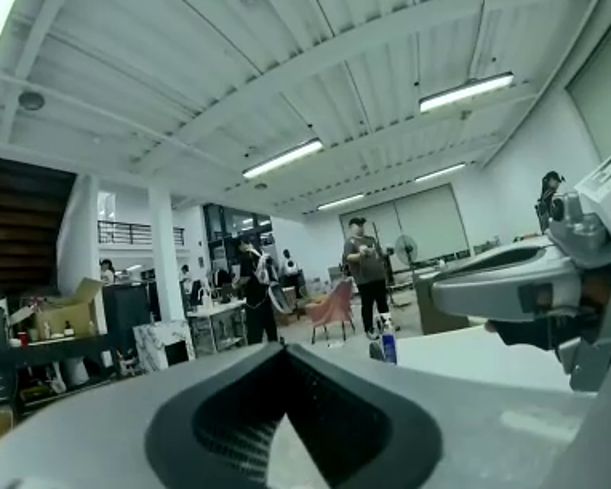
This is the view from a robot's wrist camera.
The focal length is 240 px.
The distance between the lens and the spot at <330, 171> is 4.33 meters.
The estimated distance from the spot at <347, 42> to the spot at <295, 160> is 2.15 meters.
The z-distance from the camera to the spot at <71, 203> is 2.31 meters.
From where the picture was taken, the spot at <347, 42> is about 1.53 meters away.
